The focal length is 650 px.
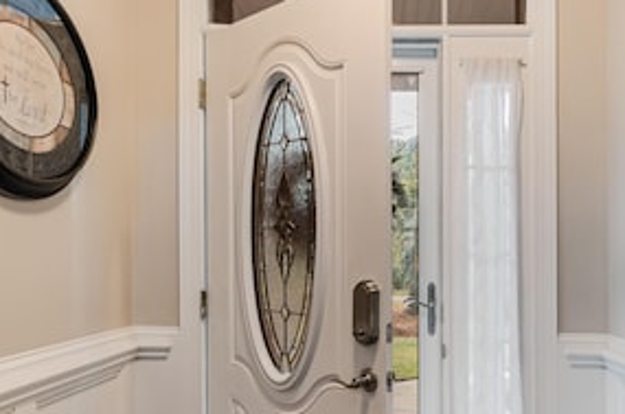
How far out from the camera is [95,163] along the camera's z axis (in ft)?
6.83

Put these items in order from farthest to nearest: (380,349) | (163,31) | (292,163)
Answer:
(163,31), (292,163), (380,349)

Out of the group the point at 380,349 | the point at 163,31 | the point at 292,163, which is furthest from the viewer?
the point at 163,31

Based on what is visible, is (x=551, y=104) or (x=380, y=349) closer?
(x=380, y=349)

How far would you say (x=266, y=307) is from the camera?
6.96 ft

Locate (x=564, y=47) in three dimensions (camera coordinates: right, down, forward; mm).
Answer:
(873, -538, 2318)

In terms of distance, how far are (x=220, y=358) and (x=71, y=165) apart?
0.81 metres

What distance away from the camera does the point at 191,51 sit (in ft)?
7.90

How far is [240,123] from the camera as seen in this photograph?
2243 mm

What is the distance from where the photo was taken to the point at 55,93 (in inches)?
70.7

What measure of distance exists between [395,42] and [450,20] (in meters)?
0.20

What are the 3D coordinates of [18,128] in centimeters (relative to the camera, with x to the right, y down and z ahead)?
(-70, -18, 161)

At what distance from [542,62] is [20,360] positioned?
1892mm

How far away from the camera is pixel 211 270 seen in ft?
7.47

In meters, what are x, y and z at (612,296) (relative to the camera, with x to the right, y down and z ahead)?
(1.02, 0.31, 2.15)

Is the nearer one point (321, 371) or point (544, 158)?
point (321, 371)

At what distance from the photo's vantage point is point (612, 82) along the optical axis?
2.23 meters

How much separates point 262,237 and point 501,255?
82 cm

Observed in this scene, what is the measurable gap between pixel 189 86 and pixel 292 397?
1158 millimetres

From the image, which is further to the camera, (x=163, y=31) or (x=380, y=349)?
(x=163, y=31)

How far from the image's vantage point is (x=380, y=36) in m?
1.79

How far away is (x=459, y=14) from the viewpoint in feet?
7.89

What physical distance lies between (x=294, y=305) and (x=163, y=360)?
23.5 inches
